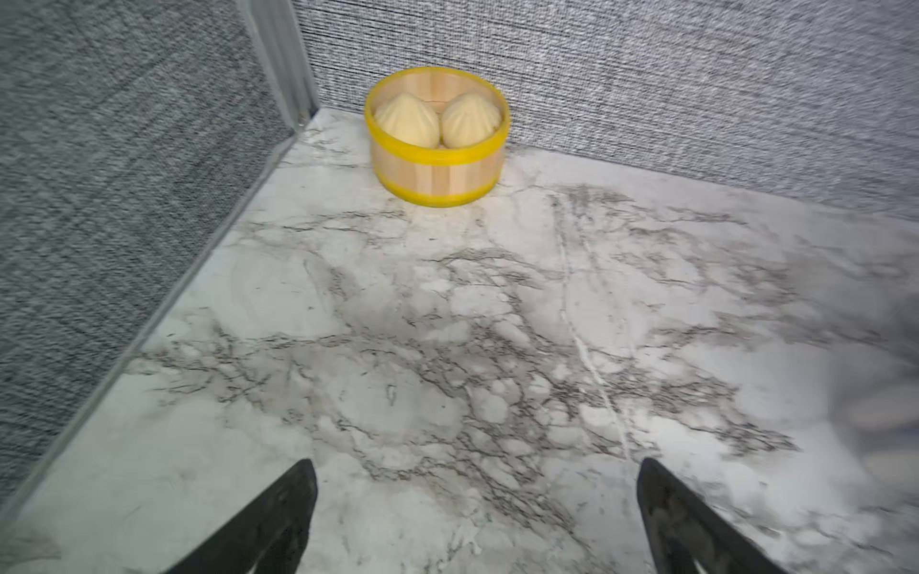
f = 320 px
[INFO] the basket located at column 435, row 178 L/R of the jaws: Left
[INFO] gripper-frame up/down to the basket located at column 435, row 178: 37 millimetres up
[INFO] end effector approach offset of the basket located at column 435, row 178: 280 millimetres
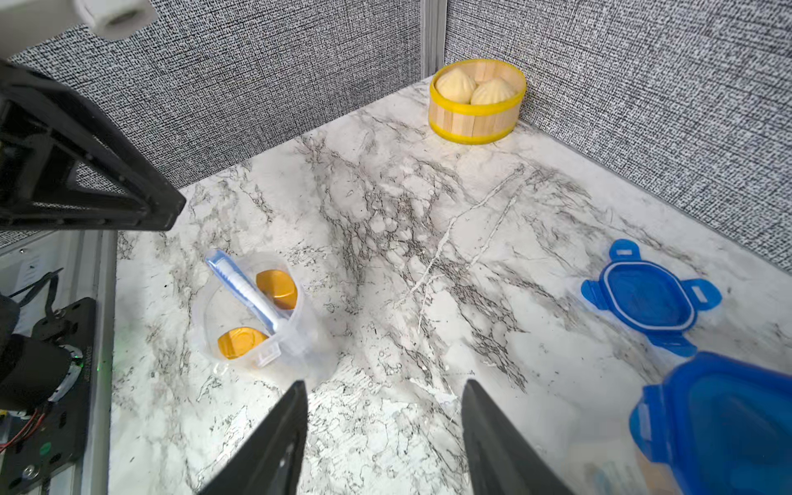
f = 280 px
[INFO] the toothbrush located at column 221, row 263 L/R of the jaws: Left
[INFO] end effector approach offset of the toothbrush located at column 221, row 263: 108 millimetres
